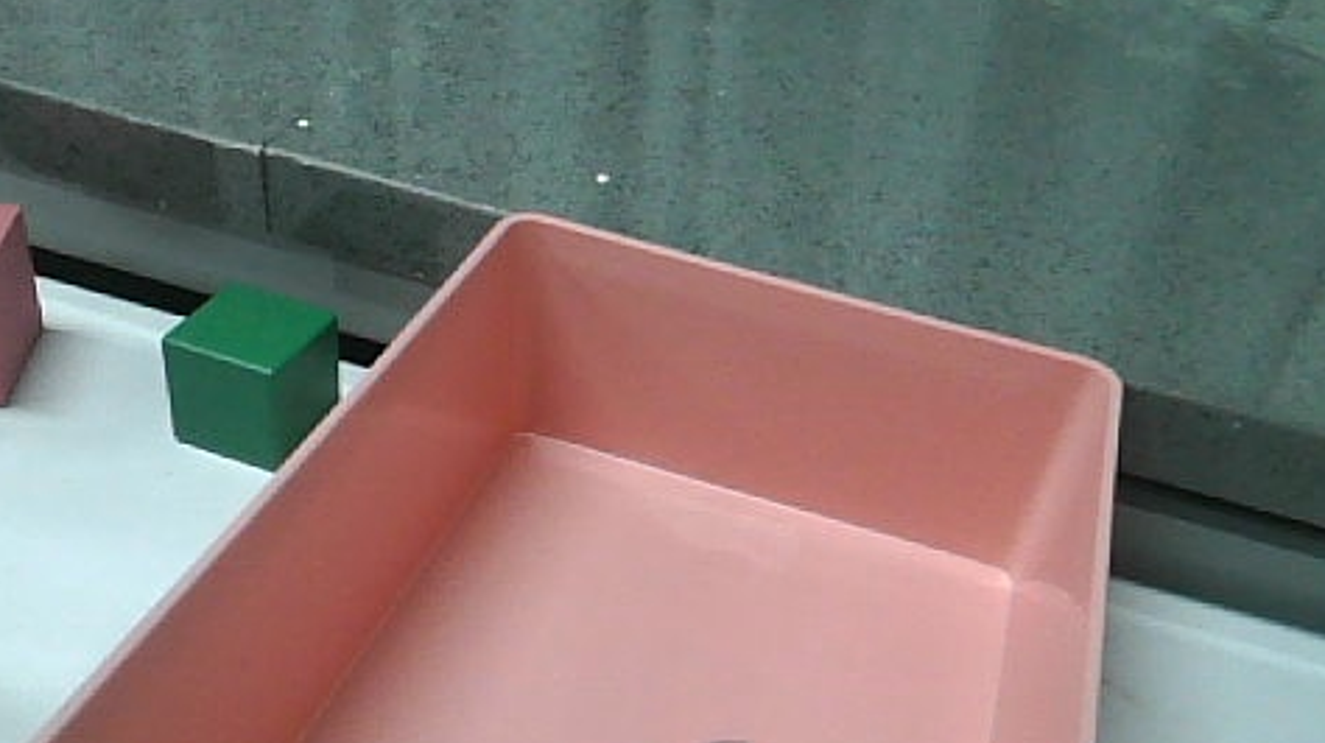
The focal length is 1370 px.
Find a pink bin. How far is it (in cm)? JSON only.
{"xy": [633, 657], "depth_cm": 49.0}
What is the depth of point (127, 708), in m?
0.341
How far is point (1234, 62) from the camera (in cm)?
80.6
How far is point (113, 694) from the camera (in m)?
0.334
